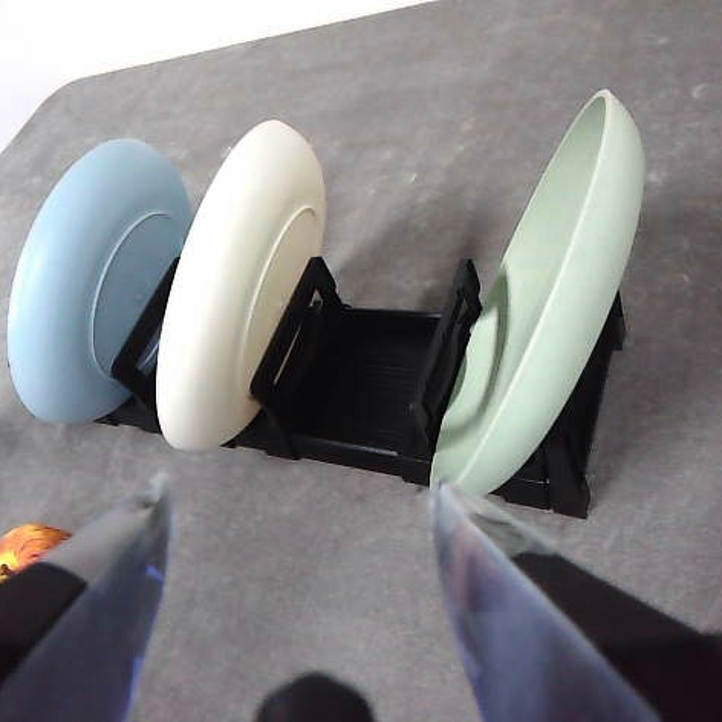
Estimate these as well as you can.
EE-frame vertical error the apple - Down: 0.20 metres
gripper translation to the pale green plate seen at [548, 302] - Right: 0.08 metres, up: 0.01 metres, forward: 0.11 metres
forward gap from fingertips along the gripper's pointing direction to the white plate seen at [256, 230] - 0.22 metres
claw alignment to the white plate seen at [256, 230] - Left: 0.02 metres, up: 0.01 metres
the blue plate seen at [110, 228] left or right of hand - Left
